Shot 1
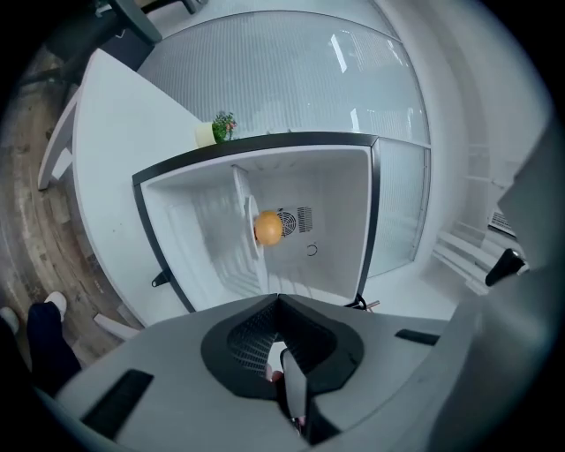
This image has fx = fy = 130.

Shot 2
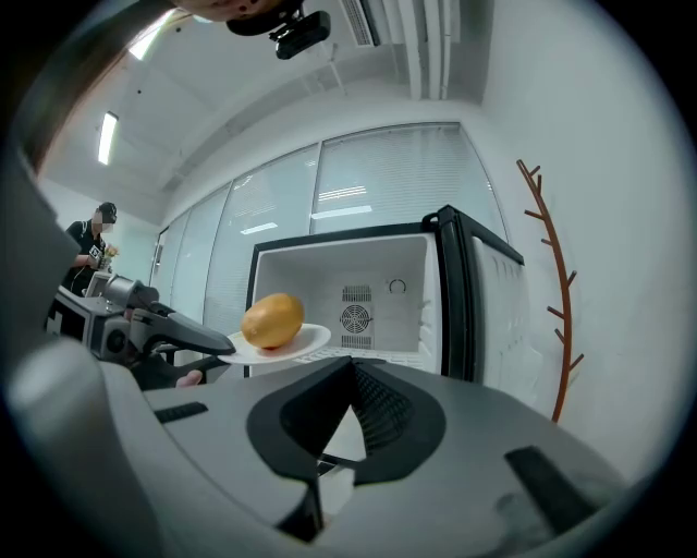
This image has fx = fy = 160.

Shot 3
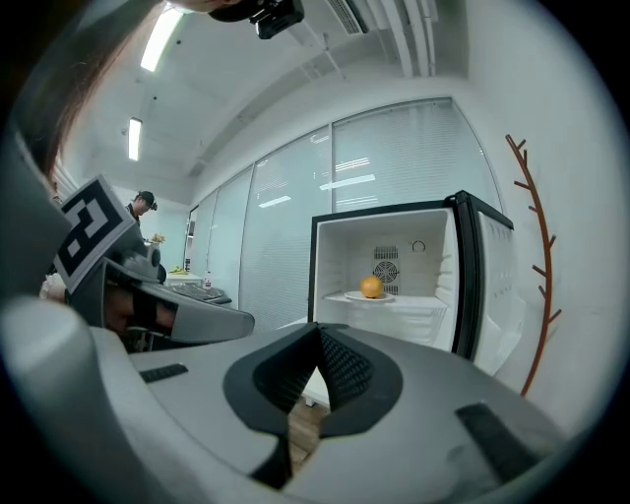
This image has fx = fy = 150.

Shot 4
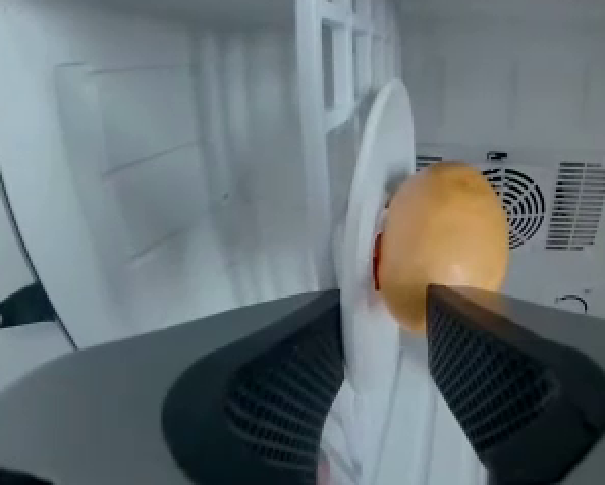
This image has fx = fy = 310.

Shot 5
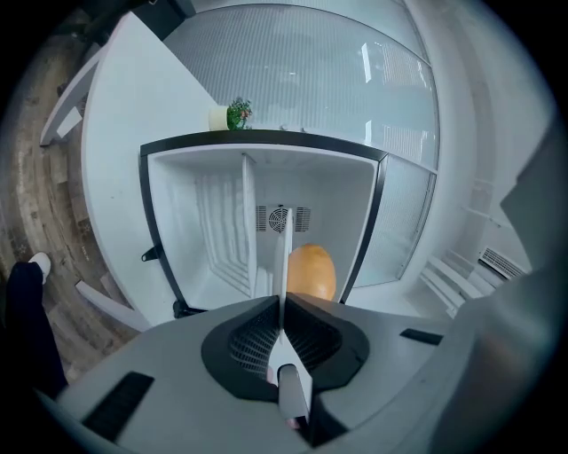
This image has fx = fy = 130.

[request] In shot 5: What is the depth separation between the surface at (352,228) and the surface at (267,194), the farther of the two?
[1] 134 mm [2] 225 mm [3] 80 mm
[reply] 1
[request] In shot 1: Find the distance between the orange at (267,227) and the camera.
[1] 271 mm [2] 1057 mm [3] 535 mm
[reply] 1
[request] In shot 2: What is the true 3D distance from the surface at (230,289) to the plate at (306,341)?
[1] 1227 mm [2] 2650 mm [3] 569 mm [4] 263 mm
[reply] 1
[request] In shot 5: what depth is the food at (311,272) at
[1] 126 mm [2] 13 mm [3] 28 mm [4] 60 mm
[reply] 1
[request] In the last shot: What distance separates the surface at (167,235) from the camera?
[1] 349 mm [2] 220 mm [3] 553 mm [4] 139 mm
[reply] 2
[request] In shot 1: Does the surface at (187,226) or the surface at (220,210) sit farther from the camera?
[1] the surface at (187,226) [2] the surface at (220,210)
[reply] 2
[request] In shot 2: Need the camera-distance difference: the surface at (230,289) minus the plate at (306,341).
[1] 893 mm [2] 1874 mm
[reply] 1
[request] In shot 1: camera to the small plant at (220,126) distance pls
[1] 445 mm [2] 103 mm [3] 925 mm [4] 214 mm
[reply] 1
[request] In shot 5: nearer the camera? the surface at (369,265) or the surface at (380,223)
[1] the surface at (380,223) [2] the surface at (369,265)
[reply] 1
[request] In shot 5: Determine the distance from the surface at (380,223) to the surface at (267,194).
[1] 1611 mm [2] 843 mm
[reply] 2
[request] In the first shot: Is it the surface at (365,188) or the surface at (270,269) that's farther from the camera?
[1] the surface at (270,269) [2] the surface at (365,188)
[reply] 1
